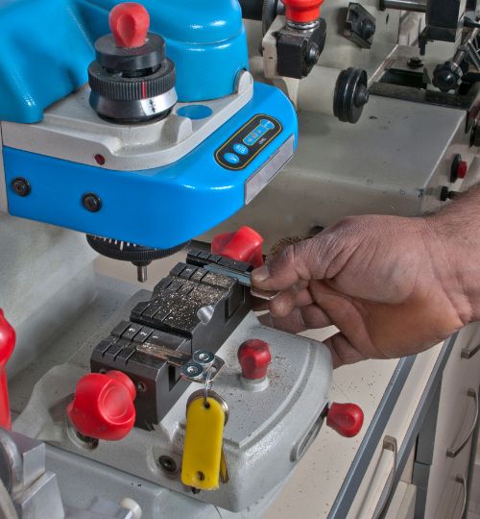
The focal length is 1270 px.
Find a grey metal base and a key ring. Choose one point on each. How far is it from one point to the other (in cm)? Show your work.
Grey metal base: at (137, 457), depth ≈ 84.4 cm
Key ring: at (207, 385), depth ≈ 80.5 cm
Difference in the image plane ≈ 7.0 cm
Depth difference = 84.4 - 80.5 = 3.9 cm
Total distance = √(difference in the image plane² + depth difference²) = √(7.0² + 3.9²) = 8.0 cm
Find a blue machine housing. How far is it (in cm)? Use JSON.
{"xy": [150, 190], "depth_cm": 78.1}
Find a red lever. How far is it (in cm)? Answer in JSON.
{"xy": [104, 406], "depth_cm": 78.4}
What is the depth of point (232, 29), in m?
0.83
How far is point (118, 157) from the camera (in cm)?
77.8
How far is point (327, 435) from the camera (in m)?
0.98
